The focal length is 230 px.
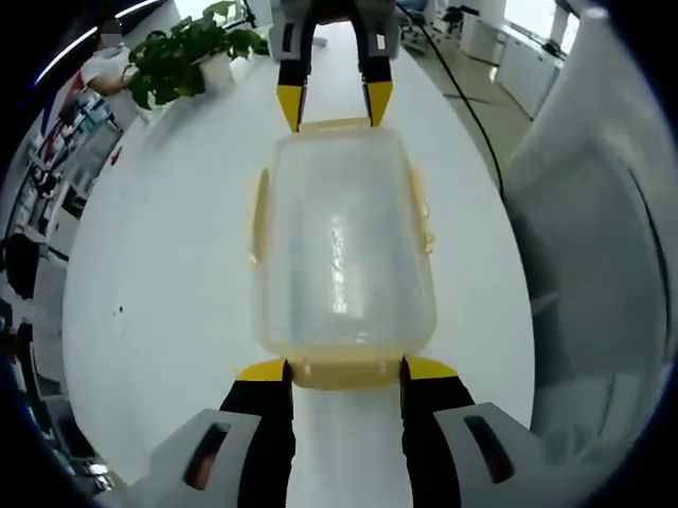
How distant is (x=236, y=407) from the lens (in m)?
0.06

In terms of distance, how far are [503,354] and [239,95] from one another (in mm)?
656

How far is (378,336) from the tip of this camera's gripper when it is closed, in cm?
6.0

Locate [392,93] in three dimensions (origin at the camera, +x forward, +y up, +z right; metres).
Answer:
(0.323, 0.292, 0.086)

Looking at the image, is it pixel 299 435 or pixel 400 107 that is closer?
pixel 299 435

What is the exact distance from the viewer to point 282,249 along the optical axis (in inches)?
8.02

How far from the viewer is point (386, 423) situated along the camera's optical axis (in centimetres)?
16.6

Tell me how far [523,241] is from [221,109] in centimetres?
61.6

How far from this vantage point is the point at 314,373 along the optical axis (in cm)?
10.6

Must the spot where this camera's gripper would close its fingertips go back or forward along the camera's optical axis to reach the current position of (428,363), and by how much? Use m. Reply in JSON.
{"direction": "back", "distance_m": 0.034}

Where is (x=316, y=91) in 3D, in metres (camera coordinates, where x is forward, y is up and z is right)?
(0.343, 0.311, -0.054)

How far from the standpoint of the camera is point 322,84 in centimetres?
35.3

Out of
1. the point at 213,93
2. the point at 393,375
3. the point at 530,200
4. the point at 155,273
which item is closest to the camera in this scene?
the point at 393,375

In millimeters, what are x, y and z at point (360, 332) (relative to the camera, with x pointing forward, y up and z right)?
(175, -63, 13)

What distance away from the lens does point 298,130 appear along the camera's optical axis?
6.92 inches

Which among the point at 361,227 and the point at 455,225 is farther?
the point at 455,225

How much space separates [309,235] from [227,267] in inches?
4.35

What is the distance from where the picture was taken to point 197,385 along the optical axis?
188 millimetres

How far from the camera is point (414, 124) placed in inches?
11.35

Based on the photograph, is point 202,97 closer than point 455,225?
No

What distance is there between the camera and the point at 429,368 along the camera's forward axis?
86mm

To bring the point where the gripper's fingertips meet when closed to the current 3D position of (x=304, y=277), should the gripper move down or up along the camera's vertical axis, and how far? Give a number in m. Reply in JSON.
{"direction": "up", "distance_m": 0.031}

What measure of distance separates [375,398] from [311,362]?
11.3 centimetres

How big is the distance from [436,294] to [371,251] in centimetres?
7.9

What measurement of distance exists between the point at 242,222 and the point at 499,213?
318mm

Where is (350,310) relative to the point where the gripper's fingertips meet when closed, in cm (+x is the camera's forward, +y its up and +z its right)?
(5.7, 0.5, 0.7)

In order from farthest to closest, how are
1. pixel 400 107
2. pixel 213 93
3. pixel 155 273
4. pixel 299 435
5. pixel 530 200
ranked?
pixel 213 93 > pixel 400 107 > pixel 155 273 > pixel 530 200 > pixel 299 435
